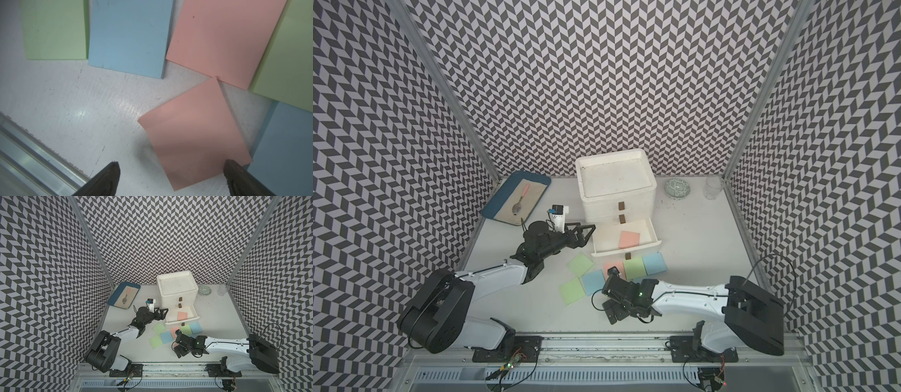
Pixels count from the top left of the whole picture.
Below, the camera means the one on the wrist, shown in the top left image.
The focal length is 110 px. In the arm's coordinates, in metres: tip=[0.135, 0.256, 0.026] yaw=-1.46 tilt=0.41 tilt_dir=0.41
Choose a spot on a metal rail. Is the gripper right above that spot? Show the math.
Metal rail: pixel (33, 153)
Going straight down, the gripper lands at: (168, 155)
Offset right in the picture ≈ -0.169 m
Offset up in the picture ≈ -0.012 m
Picture right, in the arm's axes = (cos(yaw), sin(yaw)) = (cos(-1.46), sin(-1.46)) = (0.111, -0.994)
Picture up, in the arm's axes = (-sin(yaw), cos(yaw)) = (0.994, 0.111)
Move = offset right * picture right + offset up * picture up = -0.169 * (0.111, -0.994) + (-0.012) * (0.994, 0.111) = (-0.031, 0.167) m
Target = tip + move = (0.135, 0.256) + (-0.031, 0.167) = (0.104, 0.423) m
Length of the move = sqrt((-0.031)^2 + 0.167^2) = 0.170 m
Lined up (within 0.02 m)? 0.170 >= 0.02, so no
